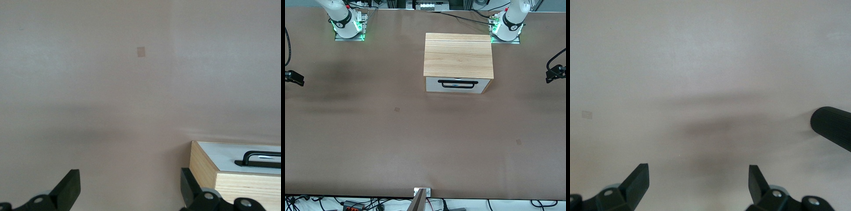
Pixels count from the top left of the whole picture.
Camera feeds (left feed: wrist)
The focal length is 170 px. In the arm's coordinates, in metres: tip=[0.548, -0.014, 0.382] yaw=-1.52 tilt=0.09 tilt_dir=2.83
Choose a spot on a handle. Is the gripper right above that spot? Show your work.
Handle: at (266, 164)
Spot straight below the gripper: (142, 106)
Error right in the image ≈ 0.301 m
Error up in the image ≈ -0.121 m
Image right, in the arm's axes = (cos(yaw), sin(yaw)) = (cos(-1.52), sin(-1.52)) = (0.051, -0.999)
Image up, in the arm's axes = (-sin(yaw), cos(yaw)) = (0.999, 0.051)
Move = error right · image right + error up · image up = 0.301 · (0.051, -0.999) + (-0.121) · (0.999, 0.051) = (-0.106, -0.307) m
New position = tip + move = (0.548, -0.014) + (-0.106, -0.307) = (0.442, -0.321) m
Length of the move = √((-0.106)² + (-0.307)²) = 0.325 m
Lined up (within 0.02 m)? 0.325 ≥ 0.02, so no
